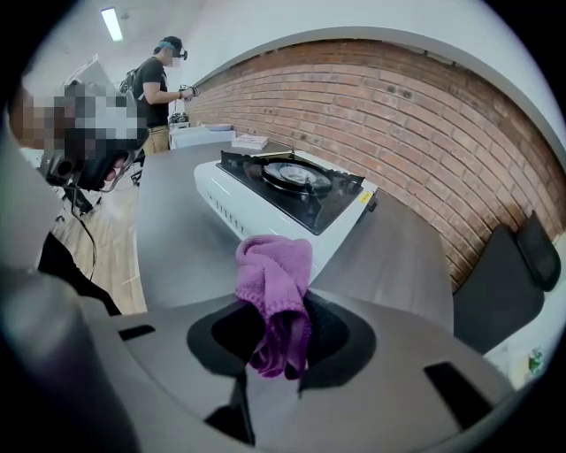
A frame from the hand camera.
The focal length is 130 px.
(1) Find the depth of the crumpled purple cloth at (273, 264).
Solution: 9.6 cm
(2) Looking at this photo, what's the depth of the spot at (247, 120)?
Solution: 100.8 cm
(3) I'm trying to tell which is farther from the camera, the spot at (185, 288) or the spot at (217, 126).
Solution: the spot at (217, 126)
